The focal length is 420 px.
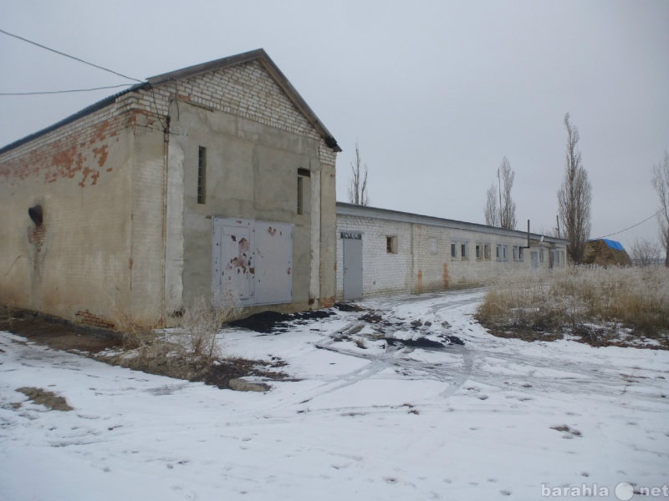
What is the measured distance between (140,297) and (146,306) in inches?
8.4

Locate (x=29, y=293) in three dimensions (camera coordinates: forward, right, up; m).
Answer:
(10.81, -7.90, -1.12)

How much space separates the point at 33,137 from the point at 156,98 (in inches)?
186

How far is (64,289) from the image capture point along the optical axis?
956 cm

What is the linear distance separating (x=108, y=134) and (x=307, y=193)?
511cm

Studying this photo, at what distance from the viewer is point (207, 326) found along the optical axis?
20.6ft

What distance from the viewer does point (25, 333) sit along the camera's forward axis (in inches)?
356

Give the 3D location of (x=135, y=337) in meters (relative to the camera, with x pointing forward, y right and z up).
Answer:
(7.29, -3.49, -1.53)

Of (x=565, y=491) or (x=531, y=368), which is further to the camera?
(x=531, y=368)

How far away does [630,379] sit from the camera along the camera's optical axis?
5750 millimetres

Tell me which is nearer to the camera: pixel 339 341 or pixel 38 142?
pixel 339 341

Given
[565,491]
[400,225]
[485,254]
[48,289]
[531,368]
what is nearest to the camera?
[565,491]

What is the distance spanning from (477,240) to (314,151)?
14.2 metres

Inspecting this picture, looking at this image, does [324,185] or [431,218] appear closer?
[324,185]

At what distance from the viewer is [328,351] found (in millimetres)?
7348

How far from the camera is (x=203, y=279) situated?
9.07 metres

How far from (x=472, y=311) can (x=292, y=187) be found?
6.40 metres

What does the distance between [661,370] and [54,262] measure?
40.1ft

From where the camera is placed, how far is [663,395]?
16.7 ft

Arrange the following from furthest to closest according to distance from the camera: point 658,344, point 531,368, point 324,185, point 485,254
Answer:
point 485,254, point 324,185, point 658,344, point 531,368

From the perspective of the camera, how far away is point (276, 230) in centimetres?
1075

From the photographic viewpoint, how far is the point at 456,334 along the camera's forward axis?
8961 millimetres

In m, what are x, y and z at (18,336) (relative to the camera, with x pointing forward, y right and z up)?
(8.77, -6.64, -1.82)
